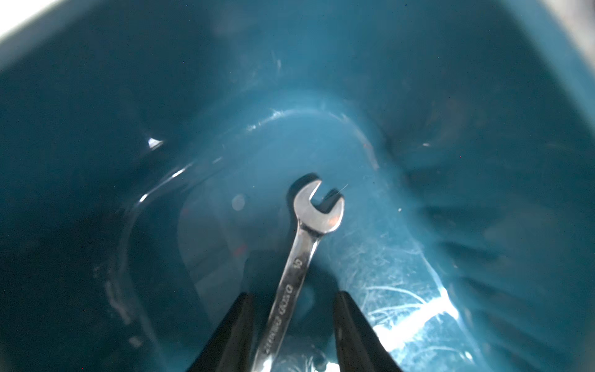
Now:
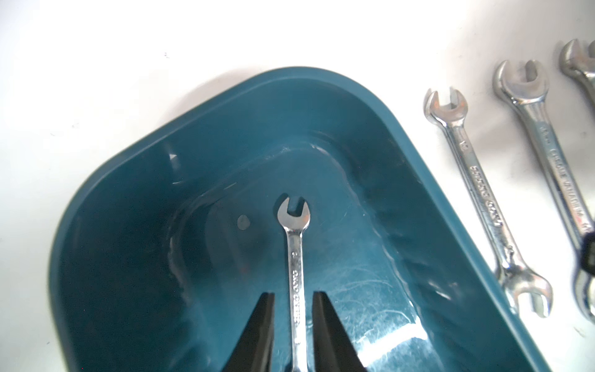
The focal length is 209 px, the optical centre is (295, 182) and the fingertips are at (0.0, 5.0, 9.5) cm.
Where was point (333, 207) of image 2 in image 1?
[357, 199]
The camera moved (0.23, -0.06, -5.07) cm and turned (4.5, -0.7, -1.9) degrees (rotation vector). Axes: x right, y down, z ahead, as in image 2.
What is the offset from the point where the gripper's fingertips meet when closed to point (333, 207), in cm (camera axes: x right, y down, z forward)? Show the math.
In image 1: (357, 199)
Lens distortion: small
With the camera's turn undone = (357, 199) rotated by (-4.5, 0.7, 1.9) degrees = (360, 218)
Shift in x = 360 − 333 = 27 px
Pixels from centre = 360 − 295 = 65 px
Depth = (focal length × move right − pixels from centre × move ahead) / shift = (209 × 0.23 − 65 × (-5.07)) / 27 = (48.07 − (-329.55)) / 27 = 377.62 / 27 = 14.0 cm
Right of the camera = (x − centre x) × depth / focal length = (333 − 295) × 14.0 / 209 = 2.5 cm
Down from the camera = (y − centre y) × depth / focal length = (207 − 182) × 14.0 / 209 = 1.7 cm
From the fingertips = (right, down, depth) − fingertips = (2.5, 1.7, 14.0) − (0.0, 5.0, 9.5) = (2.5, -3.3, 4.5) cm
Would closing now pinch that exact spot? no
